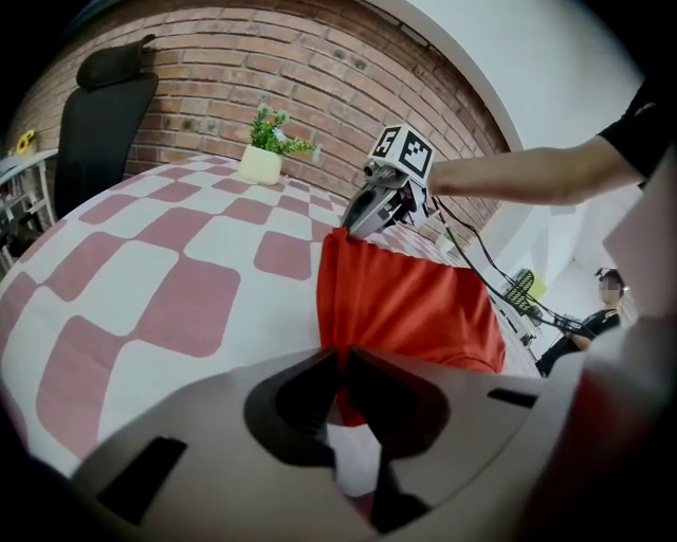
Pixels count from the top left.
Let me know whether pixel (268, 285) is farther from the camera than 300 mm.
No

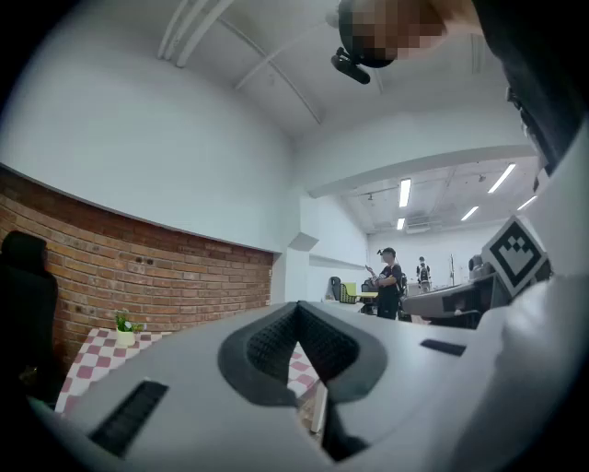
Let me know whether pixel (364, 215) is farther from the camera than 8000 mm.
No

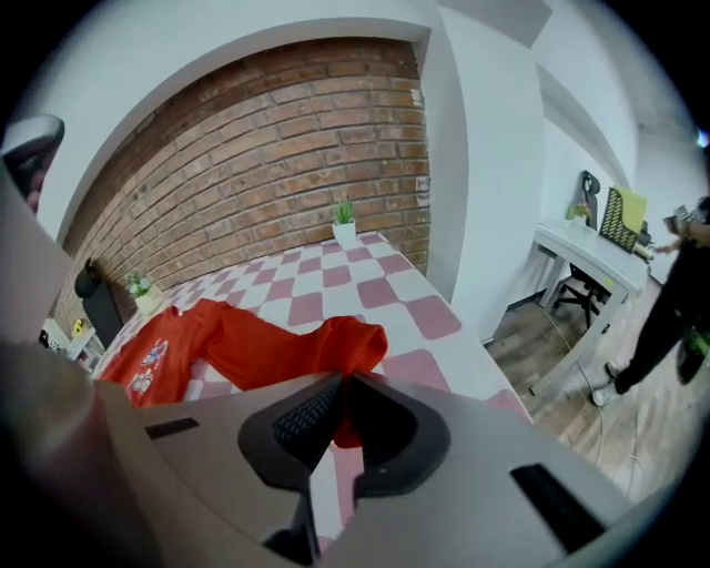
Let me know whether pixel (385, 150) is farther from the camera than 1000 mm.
No

